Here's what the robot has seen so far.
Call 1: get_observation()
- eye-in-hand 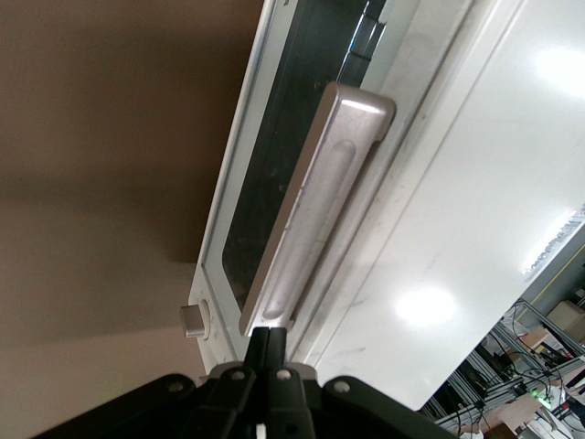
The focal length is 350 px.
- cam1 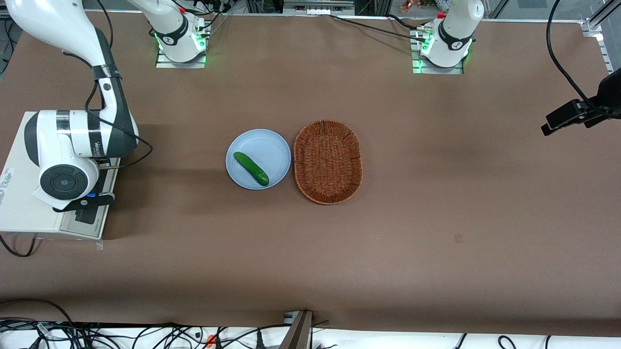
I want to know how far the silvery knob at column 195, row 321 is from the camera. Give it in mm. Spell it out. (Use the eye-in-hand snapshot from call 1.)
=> Three hundred nineteen millimetres.
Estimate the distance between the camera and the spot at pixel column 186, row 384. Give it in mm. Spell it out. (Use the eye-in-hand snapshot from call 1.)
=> One hundred three millimetres.
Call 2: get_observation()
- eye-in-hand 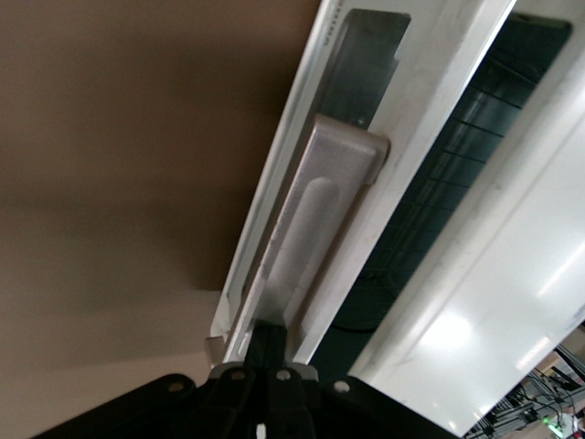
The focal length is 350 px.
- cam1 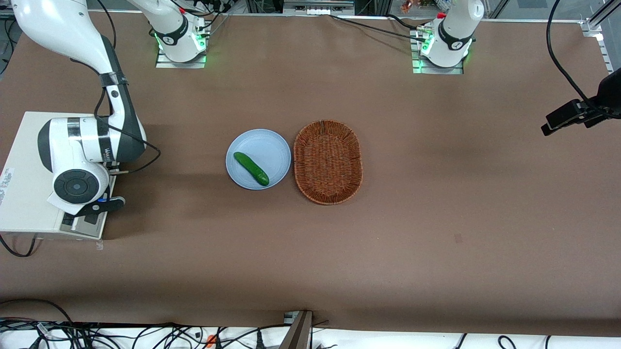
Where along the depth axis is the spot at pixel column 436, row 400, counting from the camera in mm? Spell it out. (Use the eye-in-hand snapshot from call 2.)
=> Two hundred twenty-seven millimetres.
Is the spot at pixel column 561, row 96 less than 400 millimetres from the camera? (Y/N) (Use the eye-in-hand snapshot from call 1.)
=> Y.
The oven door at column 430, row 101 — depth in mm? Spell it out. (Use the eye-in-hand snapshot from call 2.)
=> One hundred eighteen millimetres.
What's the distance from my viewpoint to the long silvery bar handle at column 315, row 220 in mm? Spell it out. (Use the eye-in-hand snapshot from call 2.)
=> One hundred twenty-six millimetres.
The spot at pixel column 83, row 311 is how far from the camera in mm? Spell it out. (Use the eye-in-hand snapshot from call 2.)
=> Three hundred twenty-seven millimetres.
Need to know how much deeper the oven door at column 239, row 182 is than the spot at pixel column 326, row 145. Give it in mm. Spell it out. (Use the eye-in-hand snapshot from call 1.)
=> One hundred fifty-six millimetres.
